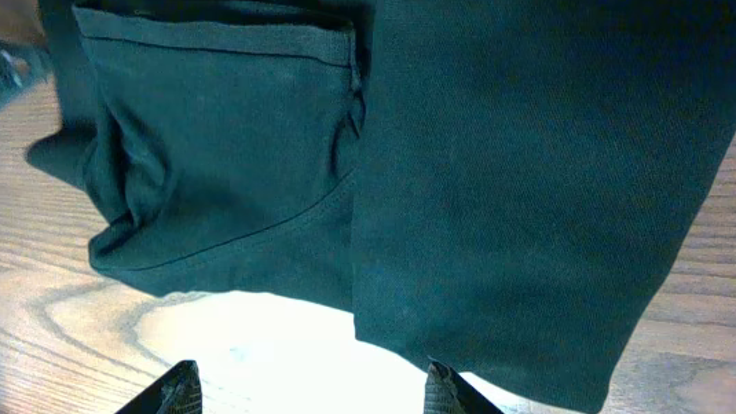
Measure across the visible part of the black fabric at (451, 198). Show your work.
Physical span ≈ 30.5 cm
Edges: (89, 196), (700, 201)
Span in pixels = sqrt((700 - 89)^2 + (201 - 196)^2) = 611 px
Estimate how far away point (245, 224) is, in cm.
24.1
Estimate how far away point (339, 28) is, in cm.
18.8
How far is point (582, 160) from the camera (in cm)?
16.1
